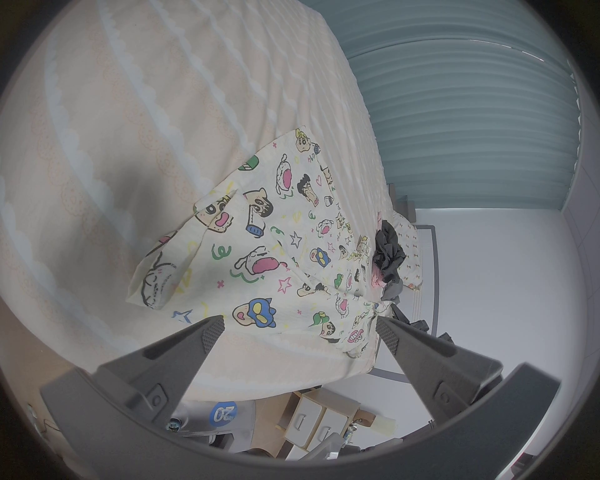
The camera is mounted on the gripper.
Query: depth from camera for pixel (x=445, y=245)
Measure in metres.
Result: 1.238
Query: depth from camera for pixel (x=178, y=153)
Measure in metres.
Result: 0.114
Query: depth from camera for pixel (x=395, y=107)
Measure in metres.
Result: 0.958
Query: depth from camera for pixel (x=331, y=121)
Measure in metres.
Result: 0.375
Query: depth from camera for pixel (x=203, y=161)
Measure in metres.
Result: 0.134
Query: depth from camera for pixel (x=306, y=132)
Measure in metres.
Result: 0.262
